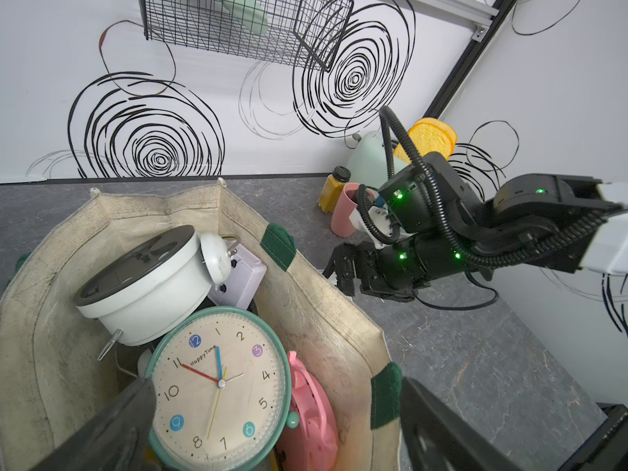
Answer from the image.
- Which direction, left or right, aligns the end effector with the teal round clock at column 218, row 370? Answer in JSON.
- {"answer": "left"}
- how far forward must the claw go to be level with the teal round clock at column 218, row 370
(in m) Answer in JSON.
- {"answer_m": 0.095}
